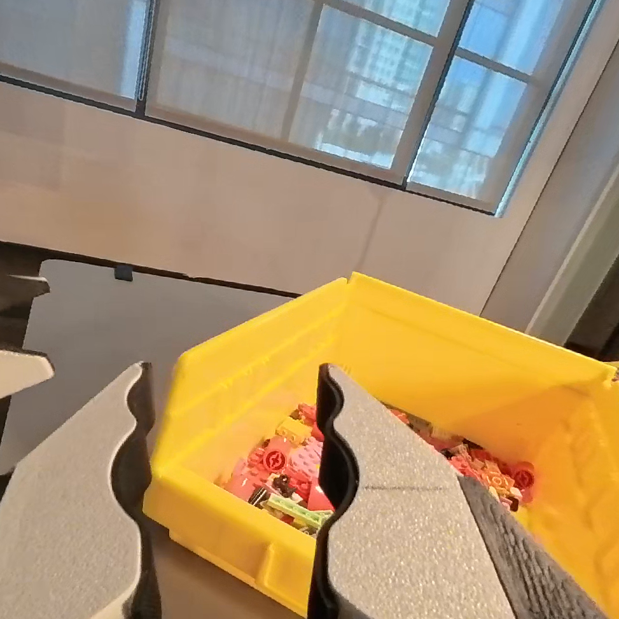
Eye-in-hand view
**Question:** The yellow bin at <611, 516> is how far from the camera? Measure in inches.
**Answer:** 10.6 in.

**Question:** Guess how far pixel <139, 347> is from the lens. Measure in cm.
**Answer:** 43.9 cm.

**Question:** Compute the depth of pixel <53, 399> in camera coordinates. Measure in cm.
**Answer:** 32.3 cm.

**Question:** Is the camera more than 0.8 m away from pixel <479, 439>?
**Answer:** No.

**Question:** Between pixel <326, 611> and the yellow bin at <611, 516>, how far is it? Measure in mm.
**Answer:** 259 mm.

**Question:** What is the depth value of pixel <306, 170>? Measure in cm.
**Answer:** 302.5 cm.

